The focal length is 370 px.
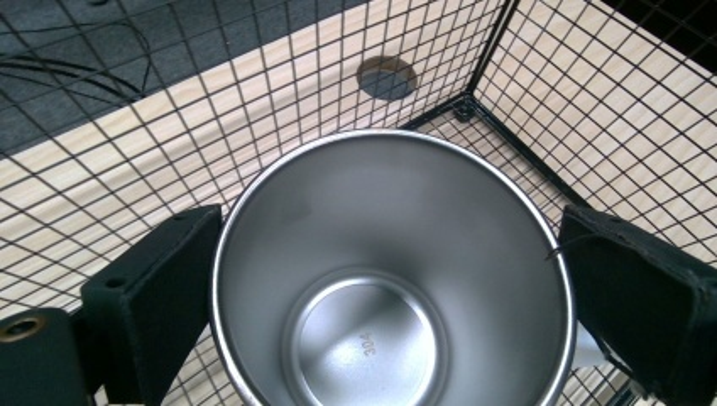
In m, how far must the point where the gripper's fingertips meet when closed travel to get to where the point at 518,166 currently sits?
0.184

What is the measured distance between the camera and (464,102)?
0.912ft

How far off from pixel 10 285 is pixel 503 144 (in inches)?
12.44

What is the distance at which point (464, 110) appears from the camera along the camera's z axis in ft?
0.904

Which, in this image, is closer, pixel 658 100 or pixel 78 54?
pixel 658 100

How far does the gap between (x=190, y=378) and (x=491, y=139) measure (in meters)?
0.243

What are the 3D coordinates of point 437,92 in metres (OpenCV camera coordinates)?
(0.061, -0.087, 0.287)

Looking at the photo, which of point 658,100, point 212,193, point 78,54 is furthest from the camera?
point 78,54

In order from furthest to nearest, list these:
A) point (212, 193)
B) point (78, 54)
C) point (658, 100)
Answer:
point (78, 54) > point (658, 100) > point (212, 193)

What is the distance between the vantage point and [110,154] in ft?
0.808

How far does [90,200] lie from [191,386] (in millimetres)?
136

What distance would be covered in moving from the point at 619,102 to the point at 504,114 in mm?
105

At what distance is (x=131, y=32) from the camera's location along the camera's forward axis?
1.182 m

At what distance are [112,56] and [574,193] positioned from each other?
1.356 meters

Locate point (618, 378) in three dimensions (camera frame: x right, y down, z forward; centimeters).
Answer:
(14.1, 9.5, 19.7)

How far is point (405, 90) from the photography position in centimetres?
28.9

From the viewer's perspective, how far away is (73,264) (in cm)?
21.0

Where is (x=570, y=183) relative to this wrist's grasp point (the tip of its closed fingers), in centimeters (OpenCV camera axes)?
(14.0, -2.1, 14.5)

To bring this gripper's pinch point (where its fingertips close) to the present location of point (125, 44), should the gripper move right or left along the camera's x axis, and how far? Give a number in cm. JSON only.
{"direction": "left", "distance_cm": 75.3}

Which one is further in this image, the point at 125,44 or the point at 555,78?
the point at 125,44

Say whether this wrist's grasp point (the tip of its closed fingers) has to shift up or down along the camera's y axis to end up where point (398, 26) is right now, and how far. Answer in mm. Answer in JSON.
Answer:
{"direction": "up", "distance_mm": 165}

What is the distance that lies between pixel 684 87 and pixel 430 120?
0.768ft

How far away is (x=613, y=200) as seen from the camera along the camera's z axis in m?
0.256

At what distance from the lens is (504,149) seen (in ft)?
0.877

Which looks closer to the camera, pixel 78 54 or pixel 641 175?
pixel 641 175

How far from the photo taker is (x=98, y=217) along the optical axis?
22.5 cm

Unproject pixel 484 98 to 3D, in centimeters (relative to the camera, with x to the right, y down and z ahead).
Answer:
(10.0, -8.3, 29.0)
